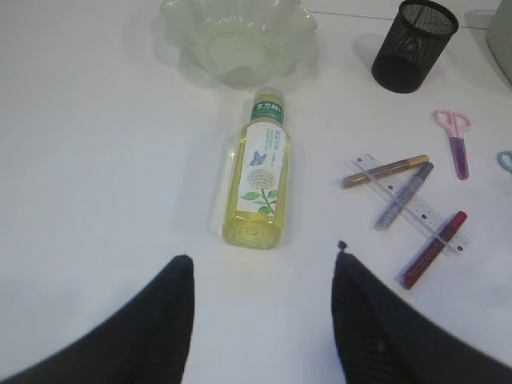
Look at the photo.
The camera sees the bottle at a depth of 37.8 centimeters.
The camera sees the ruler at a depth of 46.1 centimeters.
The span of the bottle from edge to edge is 5.6 centimeters.
